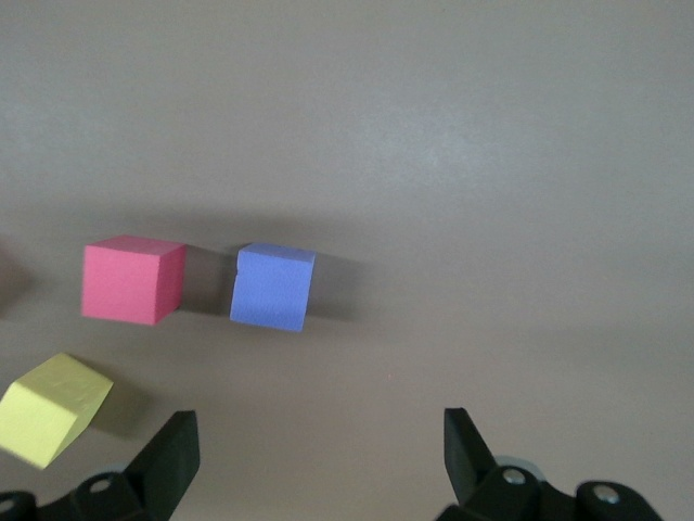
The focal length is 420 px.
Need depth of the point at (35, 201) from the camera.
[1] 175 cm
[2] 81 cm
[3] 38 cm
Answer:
3
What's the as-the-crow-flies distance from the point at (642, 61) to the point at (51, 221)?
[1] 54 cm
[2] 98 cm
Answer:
1
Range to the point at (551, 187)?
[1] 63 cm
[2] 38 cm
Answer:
2
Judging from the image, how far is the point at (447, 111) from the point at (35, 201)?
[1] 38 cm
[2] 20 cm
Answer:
1
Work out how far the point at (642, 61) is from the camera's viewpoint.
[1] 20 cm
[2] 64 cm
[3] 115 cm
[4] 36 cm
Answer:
4
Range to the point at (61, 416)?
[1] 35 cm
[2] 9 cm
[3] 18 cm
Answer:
1
